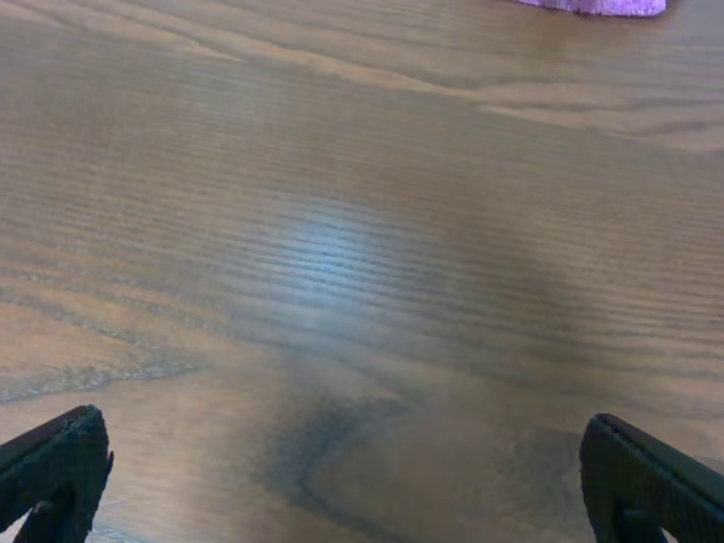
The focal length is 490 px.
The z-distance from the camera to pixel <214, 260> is 21.3 centimetres.
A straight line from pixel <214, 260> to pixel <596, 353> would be 17.2 centimetres long.
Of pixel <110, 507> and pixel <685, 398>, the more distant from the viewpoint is pixel <685, 398>.
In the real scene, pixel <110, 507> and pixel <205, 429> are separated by 3.9 centimetres, point to point.
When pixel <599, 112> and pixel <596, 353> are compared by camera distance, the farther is pixel <599, 112>.
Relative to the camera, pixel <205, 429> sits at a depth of 17.8 centimetres.
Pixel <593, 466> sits 9.3 centimetres from the camera.
